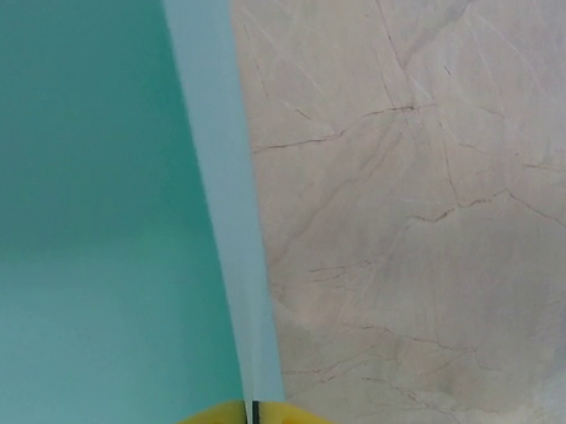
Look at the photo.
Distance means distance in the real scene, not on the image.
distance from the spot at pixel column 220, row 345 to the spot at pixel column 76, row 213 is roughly 6.8 cm
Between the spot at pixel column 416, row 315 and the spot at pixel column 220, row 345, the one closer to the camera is the spot at pixel column 220, row 345.
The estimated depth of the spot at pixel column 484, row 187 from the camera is 23.2 cm.
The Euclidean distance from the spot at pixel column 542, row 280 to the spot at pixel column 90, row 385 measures 25.4 cm.
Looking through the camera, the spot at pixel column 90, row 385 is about 13.8 cm away.
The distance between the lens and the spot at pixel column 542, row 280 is 28.5 cm.
